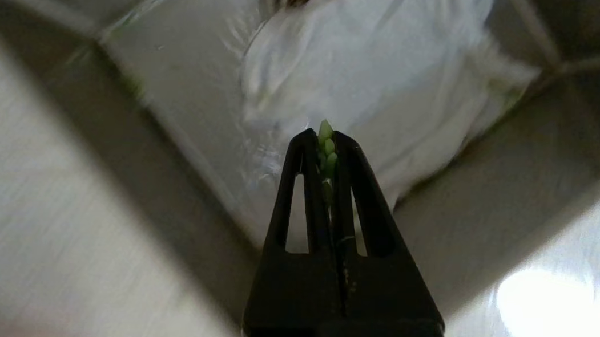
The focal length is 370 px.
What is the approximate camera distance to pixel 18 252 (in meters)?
0.248

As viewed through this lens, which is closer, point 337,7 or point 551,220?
point 551,220

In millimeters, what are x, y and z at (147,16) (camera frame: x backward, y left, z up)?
(-452, 192, 191)

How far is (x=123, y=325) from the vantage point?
0.843ft

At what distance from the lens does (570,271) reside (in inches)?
11.44

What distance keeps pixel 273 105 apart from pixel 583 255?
34.7 centimetres

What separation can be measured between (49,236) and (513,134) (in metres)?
0.515

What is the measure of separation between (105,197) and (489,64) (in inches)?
19.20

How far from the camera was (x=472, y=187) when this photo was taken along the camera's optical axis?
0.432 m

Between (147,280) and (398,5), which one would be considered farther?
(398,5)

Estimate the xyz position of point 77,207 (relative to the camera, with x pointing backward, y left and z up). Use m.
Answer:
(-0.250, 0.154, -0.027)

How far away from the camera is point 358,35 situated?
1.558 ft

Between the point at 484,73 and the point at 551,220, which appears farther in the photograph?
the point at 484,73

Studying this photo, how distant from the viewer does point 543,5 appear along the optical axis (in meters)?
0.495

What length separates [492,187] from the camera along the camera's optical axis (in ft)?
1.359

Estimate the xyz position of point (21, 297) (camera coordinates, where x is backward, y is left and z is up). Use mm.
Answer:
(-251, 194, -90)

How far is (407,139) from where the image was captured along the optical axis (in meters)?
0.485

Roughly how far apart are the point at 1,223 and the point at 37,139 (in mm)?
63

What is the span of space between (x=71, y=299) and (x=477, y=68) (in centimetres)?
51.9

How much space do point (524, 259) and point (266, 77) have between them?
1.111 ft

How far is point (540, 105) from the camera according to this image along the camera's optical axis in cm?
50.4
